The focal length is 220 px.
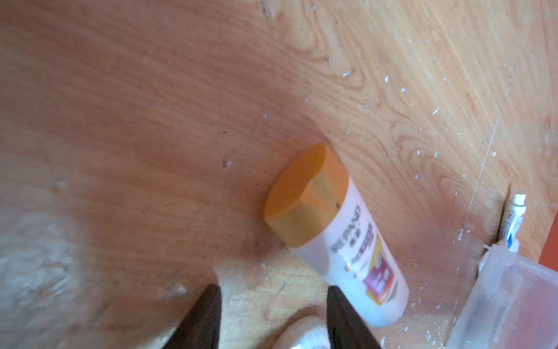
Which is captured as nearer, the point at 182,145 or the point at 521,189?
the point at 182,145

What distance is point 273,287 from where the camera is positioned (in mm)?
112

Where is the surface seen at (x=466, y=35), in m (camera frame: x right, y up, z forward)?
(0.140, 0.097, 0.166)

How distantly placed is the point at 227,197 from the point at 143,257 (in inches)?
1.40

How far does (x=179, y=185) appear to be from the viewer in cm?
7.9

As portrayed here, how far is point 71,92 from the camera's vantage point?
5.9 cm

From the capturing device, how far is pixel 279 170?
0.101 m

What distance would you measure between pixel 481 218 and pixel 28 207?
373 millimetres

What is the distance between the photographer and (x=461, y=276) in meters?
0.265

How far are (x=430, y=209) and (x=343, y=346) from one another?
0.524ft

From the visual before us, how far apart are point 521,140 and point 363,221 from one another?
0.343 m

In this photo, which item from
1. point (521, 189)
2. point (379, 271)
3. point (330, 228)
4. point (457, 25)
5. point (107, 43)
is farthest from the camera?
point (521, 189)

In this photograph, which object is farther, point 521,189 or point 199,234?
point 521,189

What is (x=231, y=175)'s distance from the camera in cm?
8.9

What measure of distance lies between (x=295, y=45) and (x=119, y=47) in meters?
0.064

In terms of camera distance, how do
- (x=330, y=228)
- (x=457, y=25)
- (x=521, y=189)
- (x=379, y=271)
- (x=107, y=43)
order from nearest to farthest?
(x=107, y=43) → (x=330, y=228) → (x=379, y=271) → (x=457, y=25) → (x=521, y=189)

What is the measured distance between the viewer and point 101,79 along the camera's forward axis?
62mm

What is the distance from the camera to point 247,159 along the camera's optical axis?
91 millimetres

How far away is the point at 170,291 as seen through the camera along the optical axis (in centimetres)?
8.4

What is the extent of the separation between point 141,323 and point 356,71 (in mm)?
142

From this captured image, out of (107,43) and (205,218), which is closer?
(107,43)

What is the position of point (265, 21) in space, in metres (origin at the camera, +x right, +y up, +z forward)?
(-0.005, 0.056, 0.084)

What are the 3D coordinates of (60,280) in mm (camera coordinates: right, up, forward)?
(-68, -31, 66)
